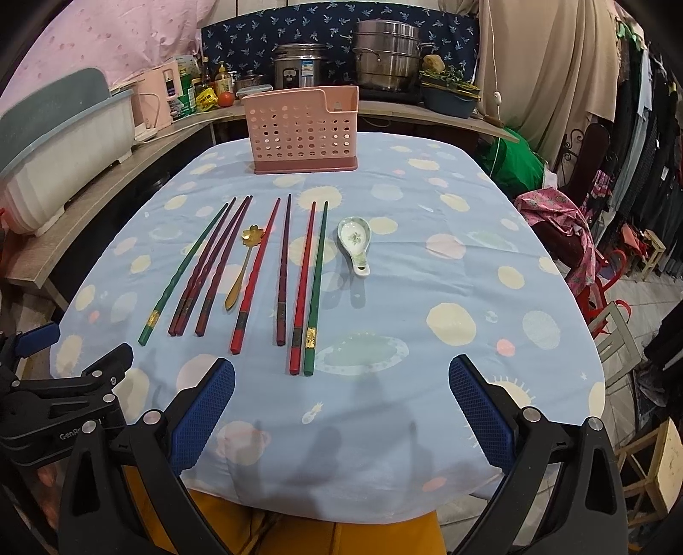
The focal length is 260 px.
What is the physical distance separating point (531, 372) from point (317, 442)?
188 millimetres

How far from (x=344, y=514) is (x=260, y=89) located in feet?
3.93

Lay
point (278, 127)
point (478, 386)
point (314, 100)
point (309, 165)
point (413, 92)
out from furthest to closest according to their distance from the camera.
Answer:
point (413, 92) → point (309, 165) → point (278, 127) → point (314, 100) → point (478, 386)

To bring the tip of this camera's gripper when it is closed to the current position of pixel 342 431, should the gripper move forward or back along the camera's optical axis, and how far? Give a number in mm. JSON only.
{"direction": "forward", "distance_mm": 33}

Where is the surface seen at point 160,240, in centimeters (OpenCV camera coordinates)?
(-25.9, -6.6, 30.6)

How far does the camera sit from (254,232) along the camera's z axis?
0.29 meters

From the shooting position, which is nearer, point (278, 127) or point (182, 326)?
point (182, 326)

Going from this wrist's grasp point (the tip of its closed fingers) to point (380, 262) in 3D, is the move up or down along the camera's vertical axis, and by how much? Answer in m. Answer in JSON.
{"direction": "up", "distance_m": 0.061}

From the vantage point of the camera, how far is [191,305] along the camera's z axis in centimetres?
23.0

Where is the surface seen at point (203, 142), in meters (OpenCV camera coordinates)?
(-0.481, -0.495, 0.718)

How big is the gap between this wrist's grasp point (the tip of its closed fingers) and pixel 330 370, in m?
0.07

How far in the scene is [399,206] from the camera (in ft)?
1.12

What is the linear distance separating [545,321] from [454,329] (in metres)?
0.12

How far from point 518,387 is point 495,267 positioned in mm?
144

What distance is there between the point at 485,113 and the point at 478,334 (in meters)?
1.35

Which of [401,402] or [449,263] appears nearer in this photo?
[401,402]

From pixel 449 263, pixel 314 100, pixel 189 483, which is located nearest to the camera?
pixel 189 483

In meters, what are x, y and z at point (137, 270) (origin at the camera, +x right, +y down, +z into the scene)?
(-0.267, -0.021, 0.266)

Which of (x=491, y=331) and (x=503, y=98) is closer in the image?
(x=491, y=331)

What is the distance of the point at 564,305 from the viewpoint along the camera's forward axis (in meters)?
0.23

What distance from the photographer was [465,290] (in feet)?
0.80

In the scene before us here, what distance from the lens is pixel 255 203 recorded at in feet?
1.17

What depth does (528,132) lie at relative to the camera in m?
1.01

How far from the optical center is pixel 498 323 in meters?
0.22

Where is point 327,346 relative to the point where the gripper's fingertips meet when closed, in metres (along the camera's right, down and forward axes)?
(-0.014, 0.011, 0.078)

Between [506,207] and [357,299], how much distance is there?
12.75 inches

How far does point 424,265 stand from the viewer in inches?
10.51
